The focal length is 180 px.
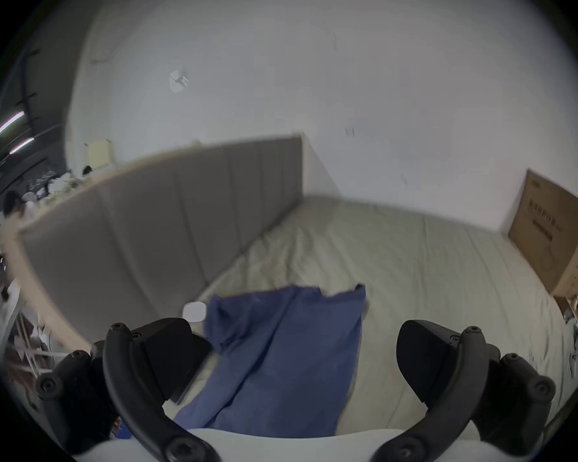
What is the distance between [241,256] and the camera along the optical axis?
23.04 inches

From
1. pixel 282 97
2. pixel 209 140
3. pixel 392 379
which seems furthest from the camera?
pixel 209 140

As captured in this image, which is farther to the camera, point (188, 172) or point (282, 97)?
point (282, 97)

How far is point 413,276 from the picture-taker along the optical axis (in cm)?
46.2

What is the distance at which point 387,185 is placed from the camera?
924 mm

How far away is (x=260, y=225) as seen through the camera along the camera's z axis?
67.7 cm

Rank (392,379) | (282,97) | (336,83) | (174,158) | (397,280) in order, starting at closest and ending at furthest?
(392,379) → (174,158) → (397,280) → (336,83) → (282,97)

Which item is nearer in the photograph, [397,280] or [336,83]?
[397,280]

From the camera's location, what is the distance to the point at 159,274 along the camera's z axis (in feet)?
1.027

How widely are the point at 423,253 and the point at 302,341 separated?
542mm

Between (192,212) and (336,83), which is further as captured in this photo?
(336,83)

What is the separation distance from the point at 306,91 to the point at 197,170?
854 mm

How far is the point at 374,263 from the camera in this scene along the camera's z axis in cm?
52.6

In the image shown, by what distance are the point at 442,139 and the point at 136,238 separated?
1260mm

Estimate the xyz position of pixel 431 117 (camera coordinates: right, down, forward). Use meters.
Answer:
(0.731, -0.595, 0.641)

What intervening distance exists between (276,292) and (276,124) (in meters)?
0.984

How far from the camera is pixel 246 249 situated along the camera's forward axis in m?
0.618

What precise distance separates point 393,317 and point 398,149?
85.3cm

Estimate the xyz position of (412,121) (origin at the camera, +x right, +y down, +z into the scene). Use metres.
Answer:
(0.633, -0.575, 0.699)

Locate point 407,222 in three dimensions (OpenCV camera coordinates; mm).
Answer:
(572, -43, 769)

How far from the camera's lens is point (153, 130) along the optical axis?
4.646 ft

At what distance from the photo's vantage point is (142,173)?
0.837ft

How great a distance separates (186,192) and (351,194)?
914 mm
